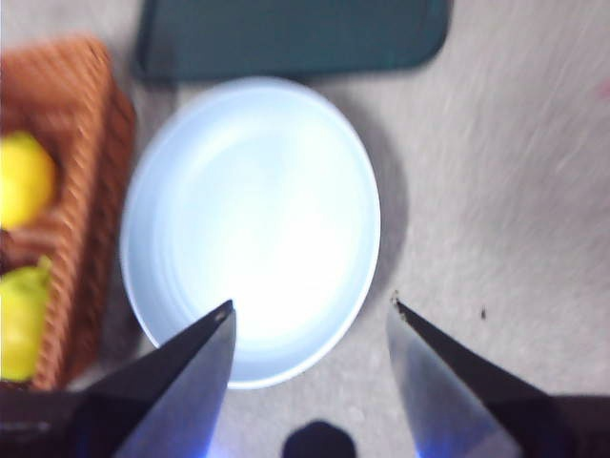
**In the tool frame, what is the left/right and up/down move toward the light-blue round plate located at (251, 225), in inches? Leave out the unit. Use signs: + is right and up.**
[-1.8, -1.6]

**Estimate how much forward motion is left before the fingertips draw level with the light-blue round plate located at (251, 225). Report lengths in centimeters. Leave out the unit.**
18.7

